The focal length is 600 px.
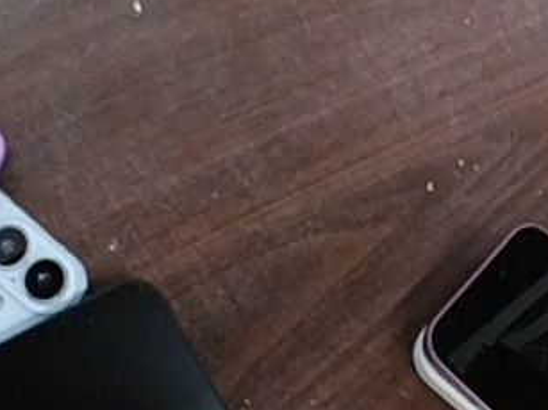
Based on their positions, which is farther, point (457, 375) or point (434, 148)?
point (434, 148)

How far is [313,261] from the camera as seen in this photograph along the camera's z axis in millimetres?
221

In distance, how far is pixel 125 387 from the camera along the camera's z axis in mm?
176

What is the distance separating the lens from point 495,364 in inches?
7.77

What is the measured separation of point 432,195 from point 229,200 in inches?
3.36

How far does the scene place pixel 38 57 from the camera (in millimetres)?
236

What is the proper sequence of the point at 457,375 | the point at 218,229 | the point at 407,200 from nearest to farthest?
the point at 457,375 → the point at 218,229 → the point at 407,200

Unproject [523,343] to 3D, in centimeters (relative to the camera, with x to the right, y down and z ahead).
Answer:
(9.0, 5.0, 20.2)

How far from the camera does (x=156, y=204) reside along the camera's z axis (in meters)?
0.218

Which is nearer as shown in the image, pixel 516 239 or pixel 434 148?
pixel 516 239

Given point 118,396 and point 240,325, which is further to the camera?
point 240,325

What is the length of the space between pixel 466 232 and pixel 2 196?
0.594 feet

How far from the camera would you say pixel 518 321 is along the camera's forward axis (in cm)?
20.6

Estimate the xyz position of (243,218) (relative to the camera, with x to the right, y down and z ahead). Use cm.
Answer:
(-1.1, 0.5, 22.3)

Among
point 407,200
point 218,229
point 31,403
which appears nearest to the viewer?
point 31,403

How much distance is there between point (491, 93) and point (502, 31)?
0.050 meters

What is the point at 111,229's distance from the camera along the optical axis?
0.211 meters

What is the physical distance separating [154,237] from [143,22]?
0.332 ft

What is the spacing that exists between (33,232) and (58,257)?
0.52 inches

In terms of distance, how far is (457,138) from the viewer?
26.2 centimetres

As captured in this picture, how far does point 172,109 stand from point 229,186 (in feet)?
0.133

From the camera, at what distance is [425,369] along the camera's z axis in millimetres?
202

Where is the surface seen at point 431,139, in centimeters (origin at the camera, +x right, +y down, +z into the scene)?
(6.9, -2.9, 25.8)
